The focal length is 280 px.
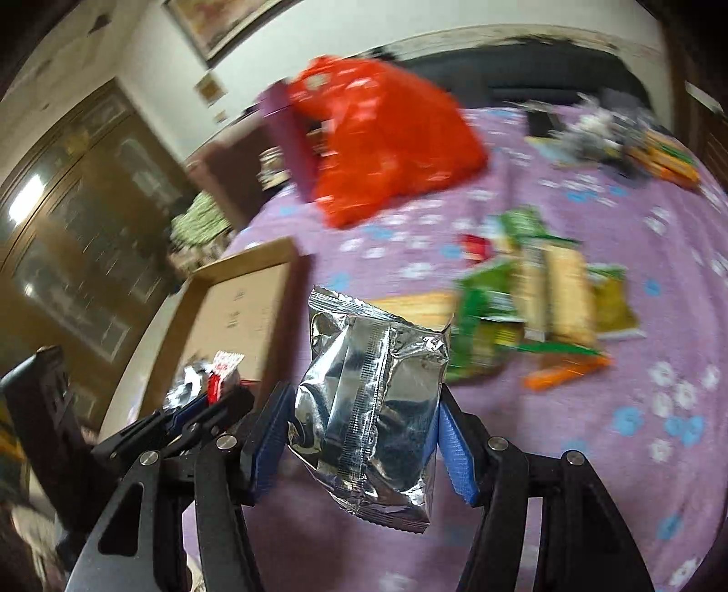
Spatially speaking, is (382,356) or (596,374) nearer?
(382,356)

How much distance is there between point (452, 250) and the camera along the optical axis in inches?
10.55

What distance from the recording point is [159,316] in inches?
96.56

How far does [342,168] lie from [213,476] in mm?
347

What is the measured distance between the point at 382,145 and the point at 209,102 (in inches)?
103.53

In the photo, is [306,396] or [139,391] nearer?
[306,396]

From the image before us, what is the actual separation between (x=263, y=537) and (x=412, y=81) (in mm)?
529

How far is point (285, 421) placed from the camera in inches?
3.92

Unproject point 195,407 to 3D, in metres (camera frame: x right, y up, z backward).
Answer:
(-0.114, -0.065, -0.162)

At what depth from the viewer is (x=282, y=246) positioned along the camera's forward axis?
0.354 meters

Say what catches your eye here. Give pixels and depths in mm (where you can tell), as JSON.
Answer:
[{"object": "purple flowered tablecloth", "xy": [592, 456]}, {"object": "silver foil snack bag", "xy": [369, 401], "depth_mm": 101}, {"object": "box", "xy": [241, 310], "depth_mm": 347}]

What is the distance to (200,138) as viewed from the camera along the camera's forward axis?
2.147 metres

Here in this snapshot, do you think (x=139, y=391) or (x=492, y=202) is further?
(x=139, y=391)

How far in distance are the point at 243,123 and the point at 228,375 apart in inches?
61.08

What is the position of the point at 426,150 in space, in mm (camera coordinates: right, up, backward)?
(83, 204, -300)

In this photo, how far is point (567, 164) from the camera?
0.869 feet

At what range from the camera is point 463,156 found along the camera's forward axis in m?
0.300

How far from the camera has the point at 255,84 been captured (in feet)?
4.914
